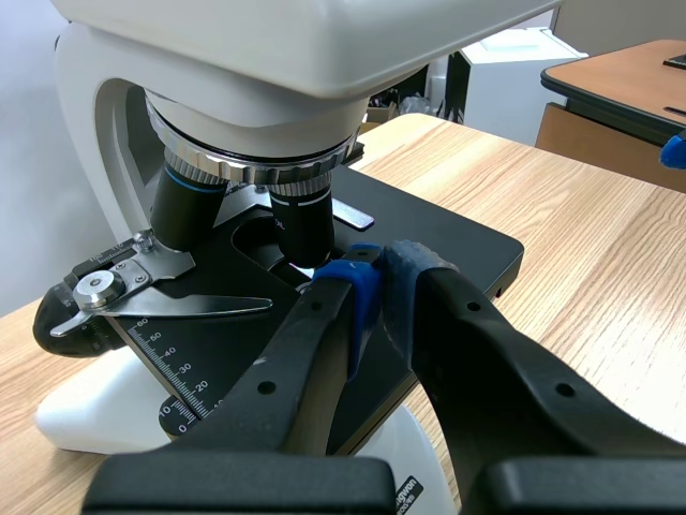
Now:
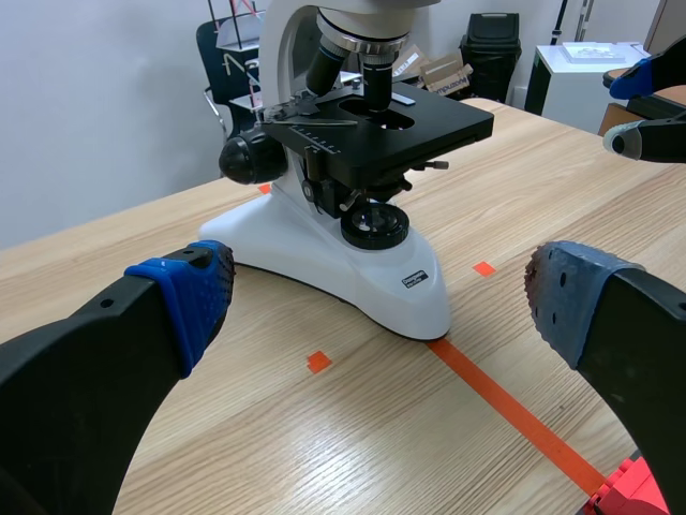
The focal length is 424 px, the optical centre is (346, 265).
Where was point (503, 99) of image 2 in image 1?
[422, 91]
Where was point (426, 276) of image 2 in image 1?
[419, 487]
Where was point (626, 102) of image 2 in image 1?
[564, 100]
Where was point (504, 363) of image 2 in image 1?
out of view
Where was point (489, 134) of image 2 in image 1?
[513, 278]
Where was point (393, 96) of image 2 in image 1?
[336, 213]
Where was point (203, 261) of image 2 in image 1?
on the gripper
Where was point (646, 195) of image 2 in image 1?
[643, 240]
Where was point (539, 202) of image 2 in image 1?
[523, 266]
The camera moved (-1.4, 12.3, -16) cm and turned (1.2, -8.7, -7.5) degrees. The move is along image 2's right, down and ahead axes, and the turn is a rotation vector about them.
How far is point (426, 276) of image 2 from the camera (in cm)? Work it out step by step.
In image 1: (419, 487)
Lens distortion: small
With the camera's turn undone = (419, 487) rotated by (-1.2, 8.7, 7.5) degrees = (457, 519)
Parallax in y = 519 − 276 = 243 px
Pixels from centre = 519 − 265 = 254 px
Depth = (focal length × move down − pixels from centre × move ahead) / parallax = (424 × 12.3 − 254 × (-16)) / 243 = (5215.2 − (-4064)) / 243 = 9279.2 / 243 = 38.2 cm
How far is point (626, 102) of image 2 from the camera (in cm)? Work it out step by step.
In image 1: (564, 100)
Lens distortion: small
With the camera's turn undone = (564, 100) rotated by (-1.2, 8.7, 7.5) degrees = (673, 131)
Parallax in x = 673 − 626 = 47 px
Pixels from centre = 673 − 346 = 327 px
Depth = (focal length × move right − pixels from centre × move ahead) / parallax = (424 × (-1.4) − 327 × (-16)) / 47 = (-593.6 − (-5232)) / 47 = 4638.4 / 47 = 98.7 cm
